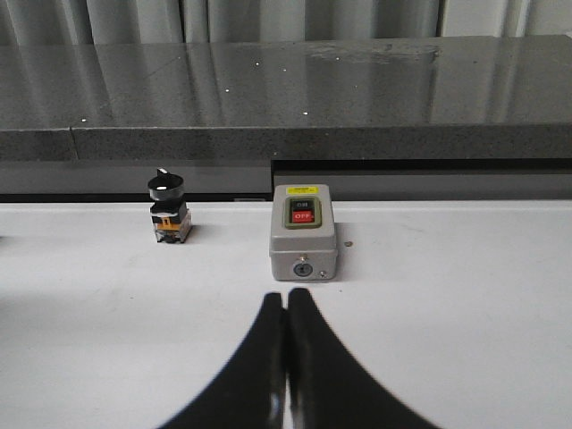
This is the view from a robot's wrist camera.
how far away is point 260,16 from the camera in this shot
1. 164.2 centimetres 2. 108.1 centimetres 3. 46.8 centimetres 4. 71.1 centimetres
2. 108.1 centimetres
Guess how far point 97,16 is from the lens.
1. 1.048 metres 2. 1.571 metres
1. 1.048 metres
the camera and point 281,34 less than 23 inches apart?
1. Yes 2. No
2. No
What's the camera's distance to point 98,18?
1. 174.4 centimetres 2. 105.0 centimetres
2. 105.0 centimetres
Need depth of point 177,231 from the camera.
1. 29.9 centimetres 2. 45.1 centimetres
2. 45.1 centimetres
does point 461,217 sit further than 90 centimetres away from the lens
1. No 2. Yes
1. No
